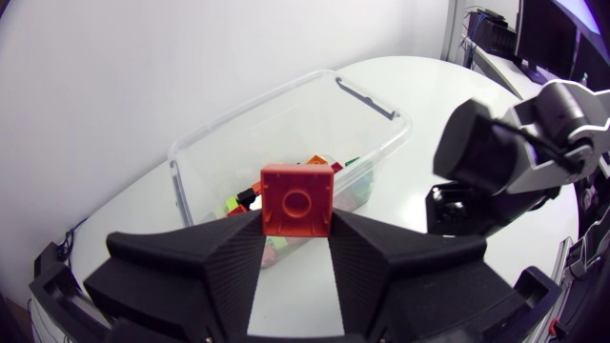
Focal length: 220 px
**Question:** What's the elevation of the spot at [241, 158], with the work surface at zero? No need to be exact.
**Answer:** It's 97 millimeters up.

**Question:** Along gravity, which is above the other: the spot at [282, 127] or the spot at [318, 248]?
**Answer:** The spot at [282, 127] is higher.

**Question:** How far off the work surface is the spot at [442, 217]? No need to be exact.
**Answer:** Its height is 159 millimeters.

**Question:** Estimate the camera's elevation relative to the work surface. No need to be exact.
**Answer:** It's 343 millimeters up.

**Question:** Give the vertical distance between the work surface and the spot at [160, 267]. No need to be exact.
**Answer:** Its height is 304 millimeters.

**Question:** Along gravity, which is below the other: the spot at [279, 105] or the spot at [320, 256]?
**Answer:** It's the spot at [320, 256].

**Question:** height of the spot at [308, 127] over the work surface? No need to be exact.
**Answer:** It's 88 millimeters up.

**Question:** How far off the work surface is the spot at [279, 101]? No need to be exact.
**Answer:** Its height is 159 millimeters.

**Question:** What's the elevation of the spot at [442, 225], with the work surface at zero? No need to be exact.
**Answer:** It's 155 millimeters up.

